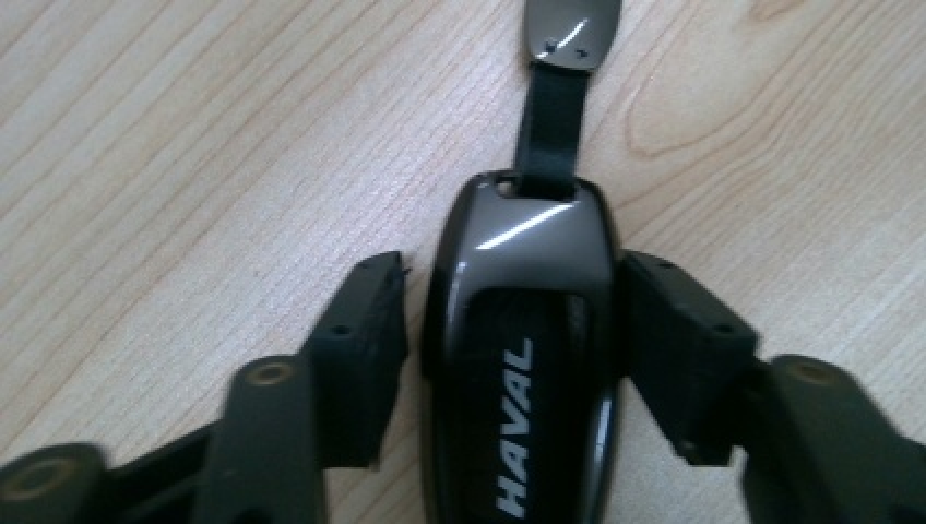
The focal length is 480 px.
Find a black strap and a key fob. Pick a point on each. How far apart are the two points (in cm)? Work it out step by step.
Black strap: pixel (551, 125), depth ~ 8.8 cm
Key fob: pixel (518, 339), depth ~ 8.3 cm
Difference across the image ~ 3.9 cm
Depth difference = 8.8 - 8.3 = 0.5 cm
Total distance = sqrt(difference across the image**2 + depth difference**2) = sqrt(3.9**2 + 0.5**2) = 3.9 cm
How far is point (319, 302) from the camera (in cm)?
11.0
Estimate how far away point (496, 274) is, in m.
0.083
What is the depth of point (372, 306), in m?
0.076
